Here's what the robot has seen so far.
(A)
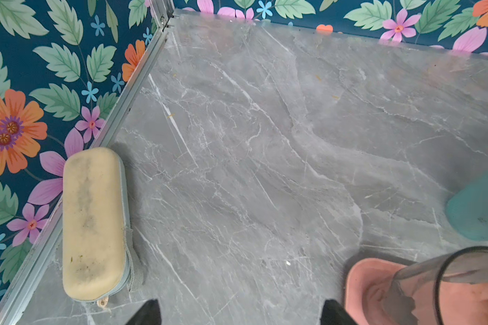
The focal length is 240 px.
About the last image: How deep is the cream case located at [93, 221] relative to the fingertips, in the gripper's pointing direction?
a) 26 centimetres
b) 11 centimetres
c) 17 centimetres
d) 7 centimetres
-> c
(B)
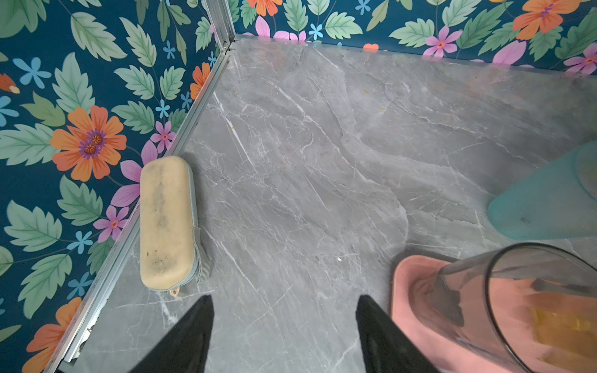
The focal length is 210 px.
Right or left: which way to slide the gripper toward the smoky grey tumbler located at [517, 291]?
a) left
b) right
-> b
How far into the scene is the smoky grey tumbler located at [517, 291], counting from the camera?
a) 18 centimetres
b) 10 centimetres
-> a
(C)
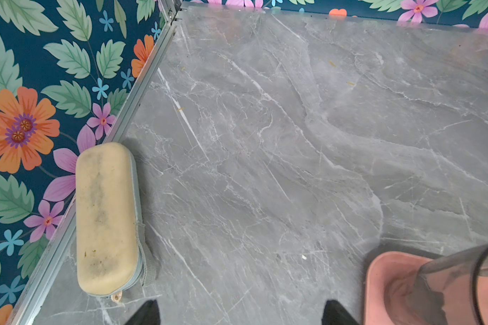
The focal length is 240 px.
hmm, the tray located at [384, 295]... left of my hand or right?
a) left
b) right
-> b
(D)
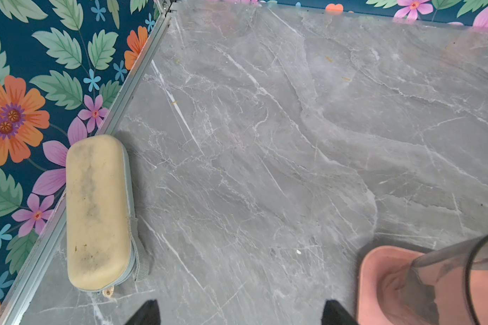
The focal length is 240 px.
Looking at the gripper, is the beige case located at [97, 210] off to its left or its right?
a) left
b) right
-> a
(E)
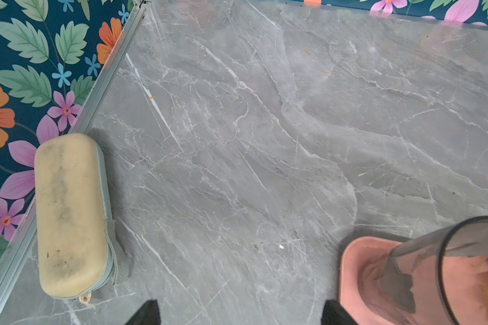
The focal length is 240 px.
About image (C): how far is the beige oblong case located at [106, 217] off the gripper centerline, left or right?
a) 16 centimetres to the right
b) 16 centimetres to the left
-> b
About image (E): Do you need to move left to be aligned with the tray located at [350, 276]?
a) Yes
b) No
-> b
